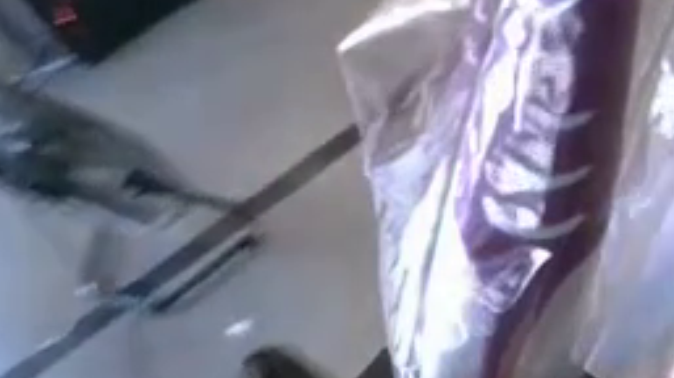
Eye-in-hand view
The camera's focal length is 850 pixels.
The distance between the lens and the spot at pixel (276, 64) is 2.161 metres.
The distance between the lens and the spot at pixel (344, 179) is 1.689 metres.
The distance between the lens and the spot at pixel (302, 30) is 2.204 metres.
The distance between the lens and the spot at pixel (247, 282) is 1.621 metres.
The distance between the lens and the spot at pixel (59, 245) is 2.027 metres.
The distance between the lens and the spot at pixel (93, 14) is 2.571 metres.
